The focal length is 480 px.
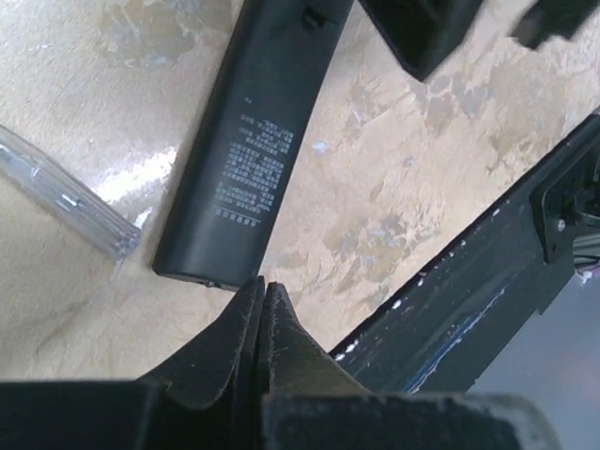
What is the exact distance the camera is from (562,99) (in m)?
0.387

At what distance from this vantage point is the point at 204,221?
188 mm

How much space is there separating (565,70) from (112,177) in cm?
36.4

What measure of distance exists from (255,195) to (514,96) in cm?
23.6

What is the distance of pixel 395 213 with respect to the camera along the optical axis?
282 millimetres

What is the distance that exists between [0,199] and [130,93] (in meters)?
0.058

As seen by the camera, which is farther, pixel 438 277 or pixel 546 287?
pixel 546 287

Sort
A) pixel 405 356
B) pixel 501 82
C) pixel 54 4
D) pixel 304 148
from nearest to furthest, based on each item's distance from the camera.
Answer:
pixel 54 4 → pixel 304 148 → pixel 405 356 → pixel 501 82

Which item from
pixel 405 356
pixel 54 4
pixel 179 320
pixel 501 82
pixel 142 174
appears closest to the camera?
pixel 54 4

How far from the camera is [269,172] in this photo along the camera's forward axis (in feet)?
0.658

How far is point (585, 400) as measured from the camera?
0.523 m

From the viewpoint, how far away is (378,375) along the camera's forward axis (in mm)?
293

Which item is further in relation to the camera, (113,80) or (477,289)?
(477,289)

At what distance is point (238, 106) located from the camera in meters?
0.187

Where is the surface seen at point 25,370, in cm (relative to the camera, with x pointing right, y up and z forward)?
(-9.9, -5.3, 17.0)

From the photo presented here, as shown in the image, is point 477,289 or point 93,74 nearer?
point 93,74

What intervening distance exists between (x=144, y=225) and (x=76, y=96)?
0.054m

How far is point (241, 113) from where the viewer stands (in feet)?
0.617

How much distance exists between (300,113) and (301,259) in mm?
76

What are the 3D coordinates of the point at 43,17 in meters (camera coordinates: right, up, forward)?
(-0.084, 0.068, 0.152)

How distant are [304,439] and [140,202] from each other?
16.7 cm

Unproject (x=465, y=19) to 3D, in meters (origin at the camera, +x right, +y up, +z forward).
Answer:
(0.042, 0.053, 0.121)

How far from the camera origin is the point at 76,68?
161 mm
